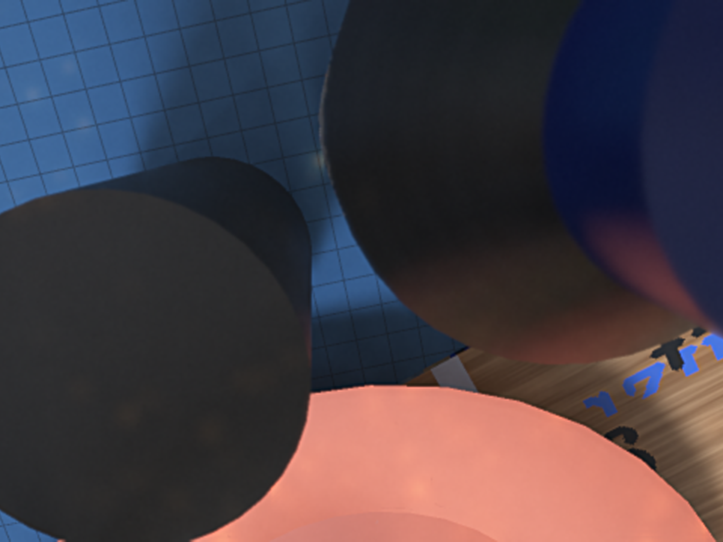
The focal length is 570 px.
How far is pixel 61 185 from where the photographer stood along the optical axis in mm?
145

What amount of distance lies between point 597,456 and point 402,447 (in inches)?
1.99

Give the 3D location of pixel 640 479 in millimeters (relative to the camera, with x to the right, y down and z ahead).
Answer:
(74, 55, 157)

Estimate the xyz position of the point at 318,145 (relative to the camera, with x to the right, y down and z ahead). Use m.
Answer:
(-0.011, -0.033, 0.148)

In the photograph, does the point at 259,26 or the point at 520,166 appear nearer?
the point at 520,166

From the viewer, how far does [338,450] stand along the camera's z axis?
15.3 cm

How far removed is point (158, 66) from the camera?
140 millimetres

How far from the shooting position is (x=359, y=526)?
0.556 feet

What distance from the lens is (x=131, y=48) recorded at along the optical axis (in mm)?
139

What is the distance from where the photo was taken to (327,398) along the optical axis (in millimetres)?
144

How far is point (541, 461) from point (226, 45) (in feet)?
0.443

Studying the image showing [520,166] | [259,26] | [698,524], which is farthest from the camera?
[698,524]

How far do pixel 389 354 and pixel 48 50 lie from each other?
0.118 metres

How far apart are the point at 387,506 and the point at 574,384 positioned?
0.064 metres

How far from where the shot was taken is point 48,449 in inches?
2.98

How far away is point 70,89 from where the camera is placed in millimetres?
140
